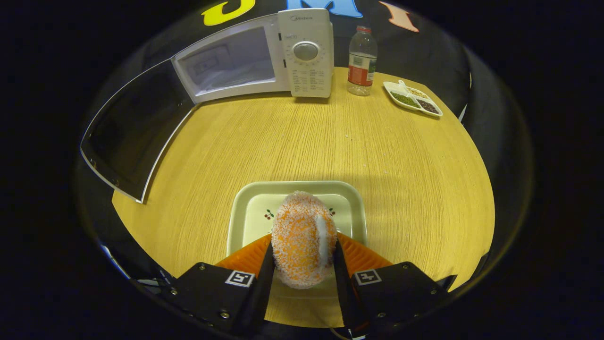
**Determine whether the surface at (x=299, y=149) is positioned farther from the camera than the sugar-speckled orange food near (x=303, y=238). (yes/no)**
Yes

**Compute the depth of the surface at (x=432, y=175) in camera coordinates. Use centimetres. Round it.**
17

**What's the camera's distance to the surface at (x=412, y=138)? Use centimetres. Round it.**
21

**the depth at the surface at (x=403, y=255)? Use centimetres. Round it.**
13

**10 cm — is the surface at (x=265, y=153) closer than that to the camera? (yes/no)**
No

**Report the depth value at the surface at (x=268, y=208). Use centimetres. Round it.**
18

